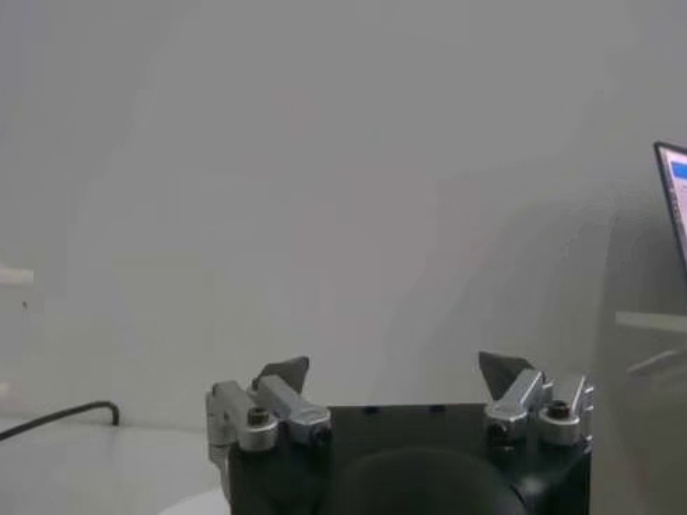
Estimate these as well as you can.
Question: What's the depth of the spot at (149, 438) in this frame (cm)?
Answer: 54.3 centimetres

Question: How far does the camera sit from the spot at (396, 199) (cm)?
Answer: 63.5 centimetres

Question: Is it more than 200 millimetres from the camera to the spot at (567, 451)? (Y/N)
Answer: N

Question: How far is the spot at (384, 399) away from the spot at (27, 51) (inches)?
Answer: 24.2 inches

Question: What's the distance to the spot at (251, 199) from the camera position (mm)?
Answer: 613 millimetres

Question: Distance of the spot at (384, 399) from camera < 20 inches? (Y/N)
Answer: N

